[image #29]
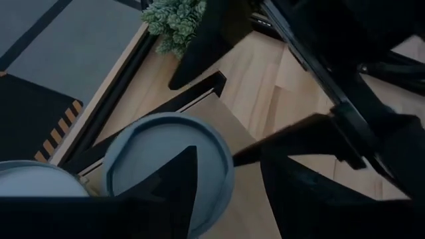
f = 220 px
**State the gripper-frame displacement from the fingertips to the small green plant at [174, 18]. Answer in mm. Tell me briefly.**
Move 65 millimetres left, 87 millimetres up and 226 millimetres forward.

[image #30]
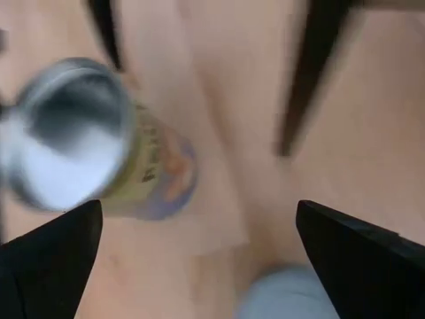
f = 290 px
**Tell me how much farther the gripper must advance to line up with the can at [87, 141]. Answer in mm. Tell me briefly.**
Around 11 millimetres to go.

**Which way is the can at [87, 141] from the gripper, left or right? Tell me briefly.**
Left!

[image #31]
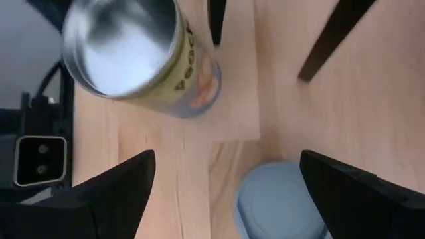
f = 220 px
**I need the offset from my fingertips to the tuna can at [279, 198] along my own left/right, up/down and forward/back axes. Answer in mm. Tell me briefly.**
You'd move 36 millimetres right, 45 millimetres down and 22 millimetres forward.

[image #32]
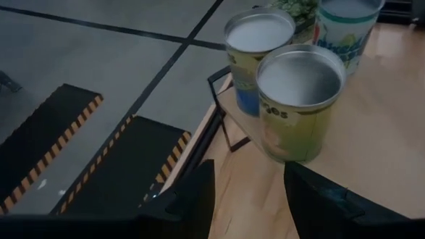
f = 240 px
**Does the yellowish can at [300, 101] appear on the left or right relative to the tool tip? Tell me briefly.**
right

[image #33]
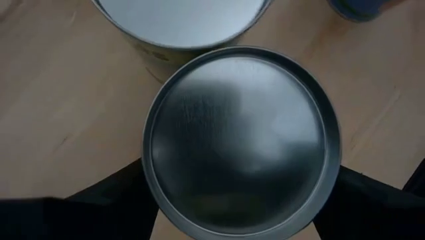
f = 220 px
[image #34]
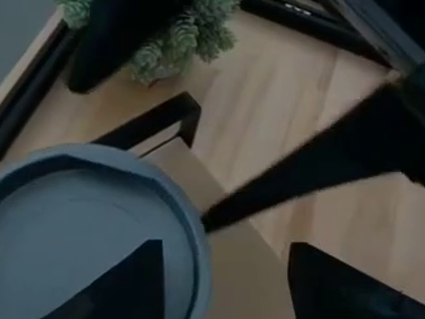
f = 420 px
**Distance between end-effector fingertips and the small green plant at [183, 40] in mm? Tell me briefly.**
238 millimetres in a straight line.

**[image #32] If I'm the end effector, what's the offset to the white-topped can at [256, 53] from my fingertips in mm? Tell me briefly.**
Move 9 millimetres right, 50 millimetres up and 116 millimetres forward.

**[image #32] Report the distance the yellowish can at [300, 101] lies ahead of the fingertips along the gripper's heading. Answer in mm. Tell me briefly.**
Roughly 67 millimetres.

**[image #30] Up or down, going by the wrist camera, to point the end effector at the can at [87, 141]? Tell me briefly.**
Move up in the image.

